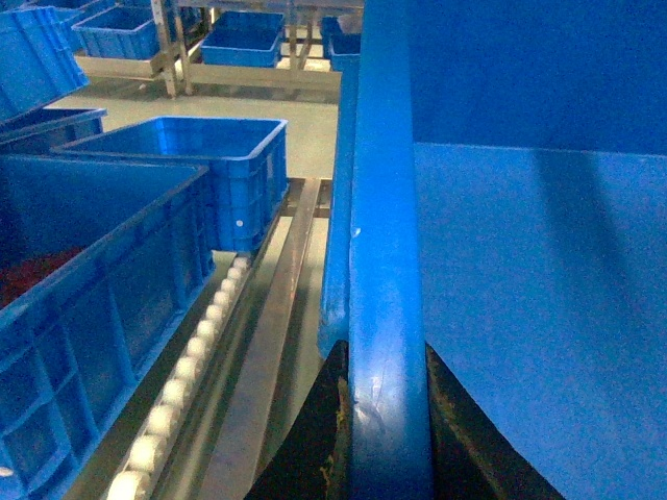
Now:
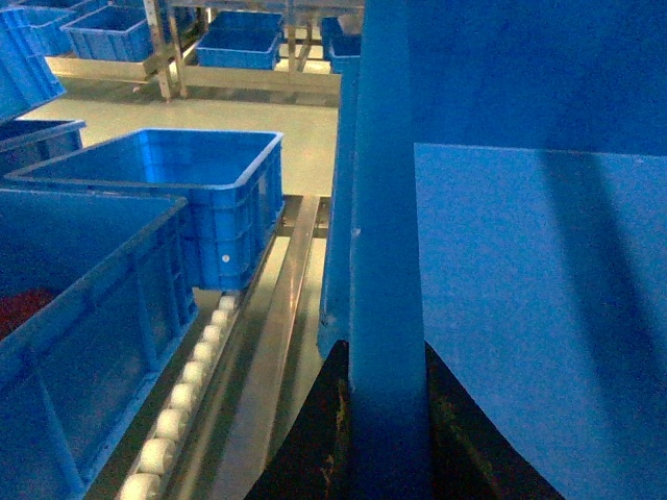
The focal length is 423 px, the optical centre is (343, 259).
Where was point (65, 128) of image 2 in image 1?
[88, 115]
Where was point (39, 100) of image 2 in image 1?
[67, 89]
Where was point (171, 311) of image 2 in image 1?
[195, 262]
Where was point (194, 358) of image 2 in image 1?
[214, 303]
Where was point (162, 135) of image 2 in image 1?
[176, 122]
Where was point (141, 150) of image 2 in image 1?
[158, 135]
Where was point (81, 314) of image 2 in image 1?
[134, 243]
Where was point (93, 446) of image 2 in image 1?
[139, 356]
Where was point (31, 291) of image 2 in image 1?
[72, 249]
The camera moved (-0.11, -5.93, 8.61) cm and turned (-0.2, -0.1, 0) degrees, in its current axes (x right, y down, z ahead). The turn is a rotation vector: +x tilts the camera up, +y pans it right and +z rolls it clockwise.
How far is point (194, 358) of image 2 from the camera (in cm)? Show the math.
Same point in image 1: (214, 303)
Lens distortion: small
Without the rotation = (214, 303) rotated by (0.2, 0.1, 0) degrees = (215, 301)
Disparity in y = 301 − 358 = -57 px
Pixels from centre = 301 − 259 = 42 px
Depth = (focal length × move down − pixels from centre × move ahead) ÷ disparity = (423 × (-5.93) − 42 × 8.61) ÷ (-57) = (-2508.39 − 361.62) ÷ (-57) = -2870.01 ÷ (-57) = 50.4 cm
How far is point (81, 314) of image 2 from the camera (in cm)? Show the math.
Same point in image 1: (134, 243)
Lens distortion: small
Without the rotation = (134, 243) rotated by (0.2, 0.1, 0) degrees = (135, 242)
Disparity in y = 242 − 314 = -72 px
Pixels from centre = 242 − 259 = -17 px
Depth = (focal length × move down − pixels from centre × move ahead) ÷ disparity = (423 × (-5.93) − (-17) × 8.61) ÷ (-72) = (-2508.39 − (-146.37)) ÷ (-72) = -2362.02 ÷ (-72) = 32.8 cm
